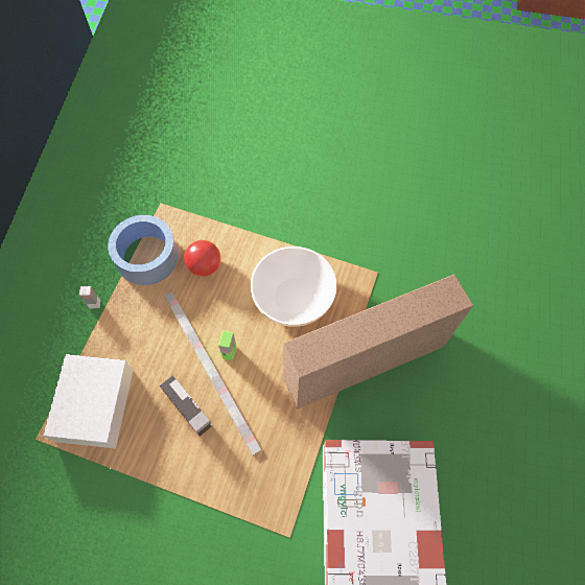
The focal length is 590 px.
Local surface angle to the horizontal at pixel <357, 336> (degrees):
0
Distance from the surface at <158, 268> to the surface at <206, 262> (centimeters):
7
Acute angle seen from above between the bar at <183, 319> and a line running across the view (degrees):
59
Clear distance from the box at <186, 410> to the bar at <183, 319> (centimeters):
3
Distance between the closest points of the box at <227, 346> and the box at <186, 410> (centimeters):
7
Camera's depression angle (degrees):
66
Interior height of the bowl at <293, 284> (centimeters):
4
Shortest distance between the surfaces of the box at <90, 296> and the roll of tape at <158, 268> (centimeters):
5
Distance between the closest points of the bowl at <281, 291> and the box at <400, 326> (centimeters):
5
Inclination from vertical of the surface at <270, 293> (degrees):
59
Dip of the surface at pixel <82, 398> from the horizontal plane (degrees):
0
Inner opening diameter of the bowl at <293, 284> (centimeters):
12
